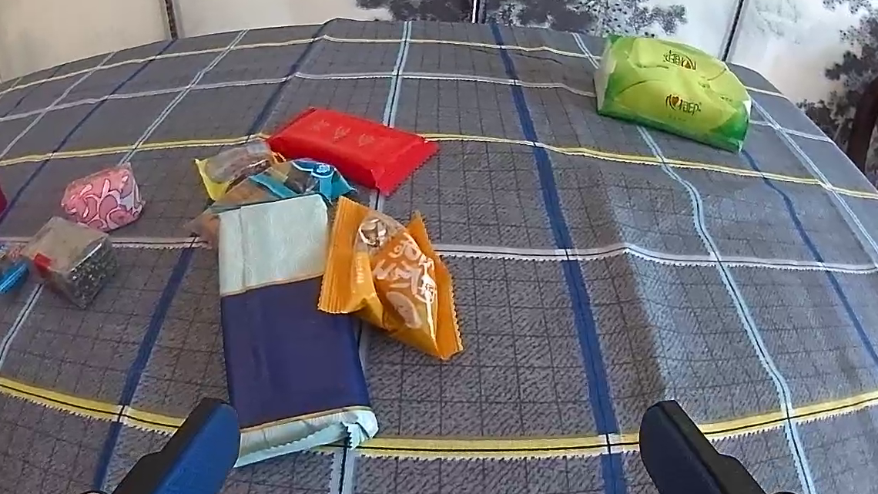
If this photo were flipped upside down, would the red packet at x=373, y=153 appear below the orange packet at x=387, y=275?
=> yes
After a left-right flip of the image, is the green packet at x=673, y=88 to the left or right of the red packet at x=373, y=153?
=> left
